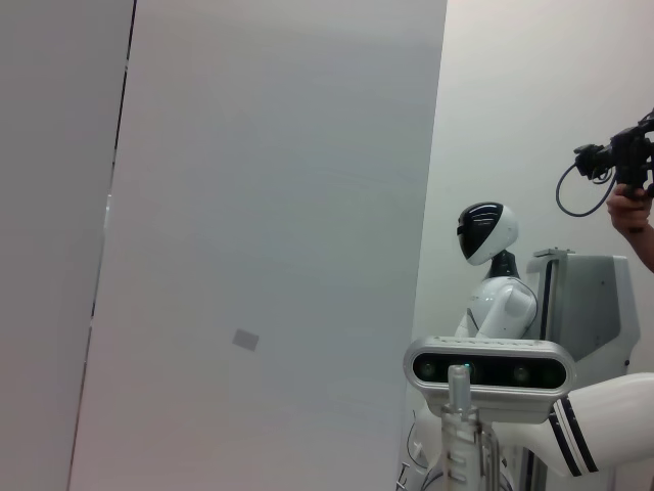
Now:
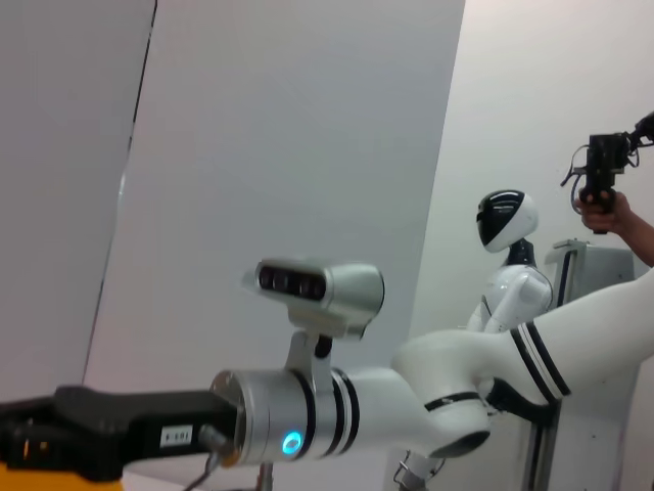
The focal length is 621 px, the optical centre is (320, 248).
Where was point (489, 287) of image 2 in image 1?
[474, 300]
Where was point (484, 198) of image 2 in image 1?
[464, 212]
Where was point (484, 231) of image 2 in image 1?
[466, 245]
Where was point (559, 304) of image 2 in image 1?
[544, 314]
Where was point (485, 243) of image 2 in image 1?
[467, 257]
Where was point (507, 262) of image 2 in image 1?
[490, 274]
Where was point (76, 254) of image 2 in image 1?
[58, 325]
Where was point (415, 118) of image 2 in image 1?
[400, 164]
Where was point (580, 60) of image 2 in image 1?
[549, 66]
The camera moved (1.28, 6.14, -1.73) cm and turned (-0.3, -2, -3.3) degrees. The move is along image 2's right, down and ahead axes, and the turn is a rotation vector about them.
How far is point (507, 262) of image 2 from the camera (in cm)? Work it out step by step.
Match in image 1: (490, 274)
Lens distortion: small
With the camera's turn undone = (490, 274) rotated by (0.3, 2, 3.3) degrees = (512, 281)
Parallax in y = 281 − 262 = 19 px
Pixels from centre = 281 − 248 = 33 px
Depth = (focal length × move down − pixels from centre × move ahead) ÷ parallax = (621 × 6.14 − 33 × (-1.73)) ÷ 19 = (3812.94 − (-57.09)) ÷ 19 = 3870.03 ÷ 19 = 203.7 cm
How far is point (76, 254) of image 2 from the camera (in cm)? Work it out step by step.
Match in image 1: (58, 325)
Lens distortion: small
With the camera's turn undone = (58, 325) rotated by (0.3, 2, 3.3) degrees = (79, 306)
Parallax in y = 306 − 254 = 52 px
Pixels from centre = 306 − 248 = 58 px
Depth = (focal length × move down − pixels from centre × move ahead) ÷ parallax = (621 × 6.14 − 58 × (-1.73)) ÷ 52 = (3812.94 − (-100.34)) ÷ 52 = 3913.28 ÷ 52 = 75.3 cm
